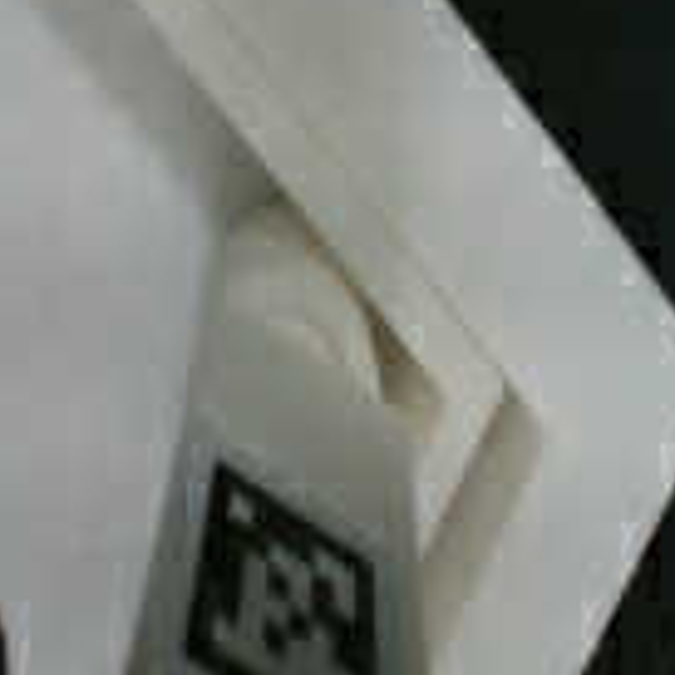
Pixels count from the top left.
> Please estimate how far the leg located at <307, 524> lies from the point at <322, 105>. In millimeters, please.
42 mm.
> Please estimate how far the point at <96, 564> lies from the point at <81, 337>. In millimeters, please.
27 mm.
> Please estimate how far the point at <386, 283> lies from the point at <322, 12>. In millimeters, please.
26 mm.
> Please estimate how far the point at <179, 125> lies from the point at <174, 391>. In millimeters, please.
29 mm.
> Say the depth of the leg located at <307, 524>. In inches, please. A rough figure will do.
4 in.
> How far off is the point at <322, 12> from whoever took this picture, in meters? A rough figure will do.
0.12 m.
